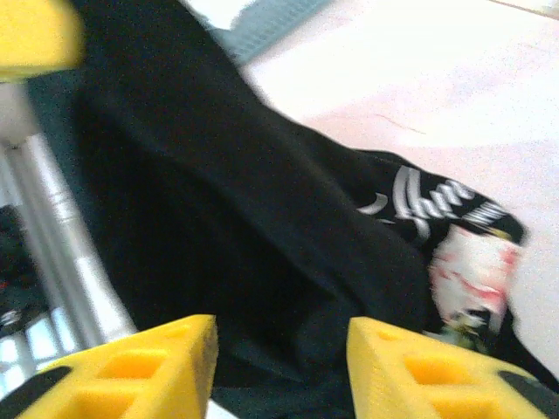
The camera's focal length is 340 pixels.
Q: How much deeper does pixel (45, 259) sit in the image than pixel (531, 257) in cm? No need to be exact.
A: 12 cm
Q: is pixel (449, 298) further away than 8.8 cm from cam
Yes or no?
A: yes
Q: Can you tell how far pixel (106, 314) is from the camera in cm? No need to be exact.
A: 36 cm
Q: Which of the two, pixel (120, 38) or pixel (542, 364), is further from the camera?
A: pixel (542, 364)
